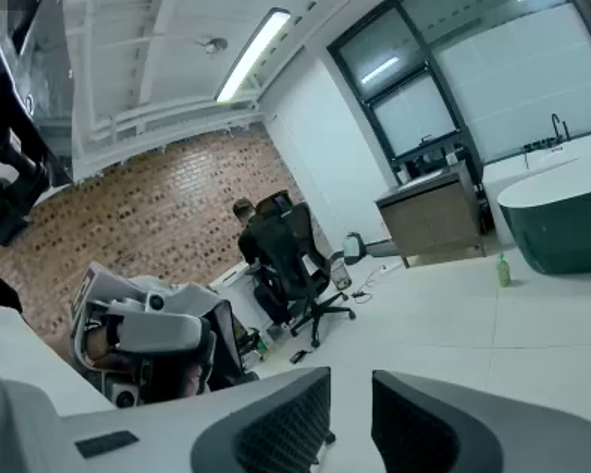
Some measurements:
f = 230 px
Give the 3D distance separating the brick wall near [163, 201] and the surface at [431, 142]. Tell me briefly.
2.90 meters or so.
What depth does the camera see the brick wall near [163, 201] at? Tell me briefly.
Roughly 2.37 meters.
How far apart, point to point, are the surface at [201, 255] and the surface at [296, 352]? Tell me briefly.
1.46 meters
